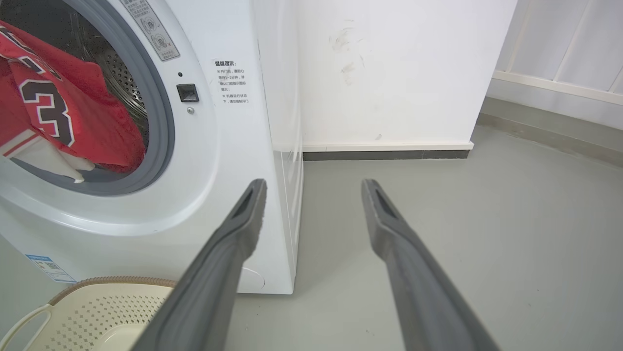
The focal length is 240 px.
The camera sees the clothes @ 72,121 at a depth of 29.0 centimetres.
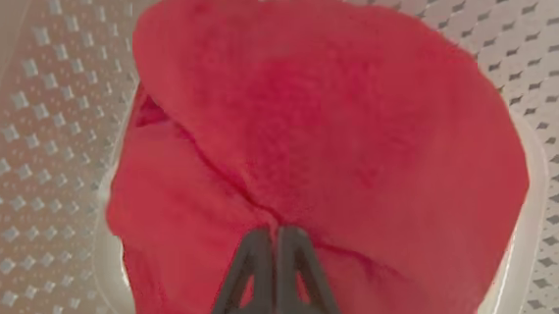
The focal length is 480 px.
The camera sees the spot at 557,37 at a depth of 23.0 centimetres.
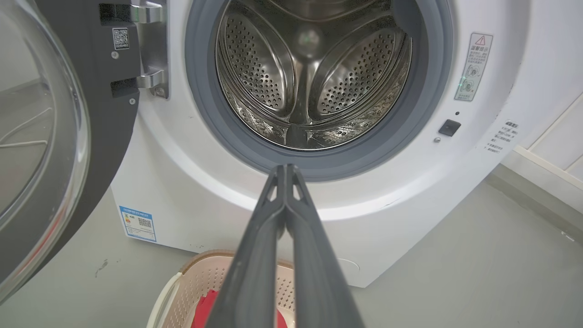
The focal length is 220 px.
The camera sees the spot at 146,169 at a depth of 38.7 centimetres.
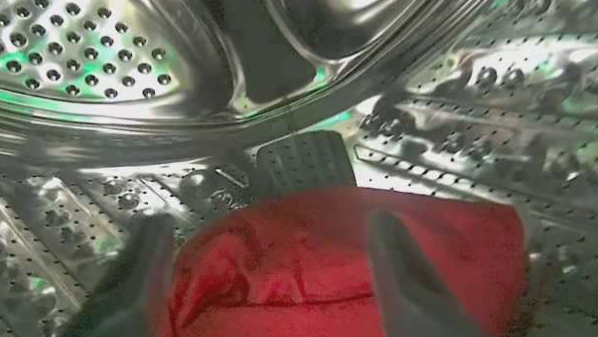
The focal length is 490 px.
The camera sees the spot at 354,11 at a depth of 36.1 centimetres.
